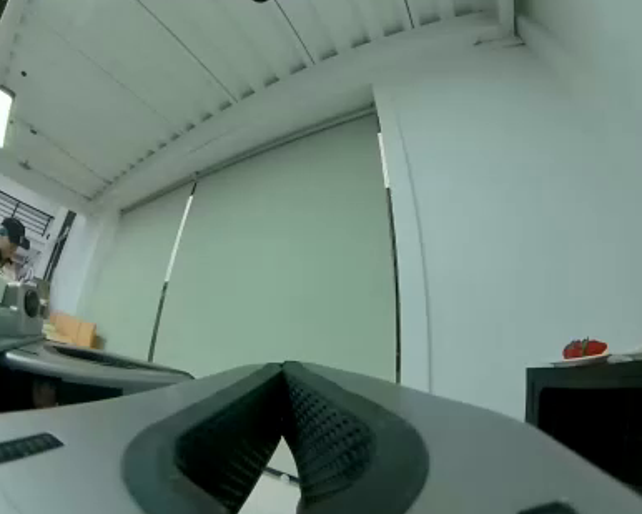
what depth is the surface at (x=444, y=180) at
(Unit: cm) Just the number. 96.7
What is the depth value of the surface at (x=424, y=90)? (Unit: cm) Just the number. 113.4
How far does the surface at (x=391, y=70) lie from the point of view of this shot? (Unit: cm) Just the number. 127.2
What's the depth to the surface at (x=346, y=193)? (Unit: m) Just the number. 1.308
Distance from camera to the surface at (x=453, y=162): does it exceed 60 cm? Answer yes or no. yes
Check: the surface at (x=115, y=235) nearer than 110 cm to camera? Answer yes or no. no
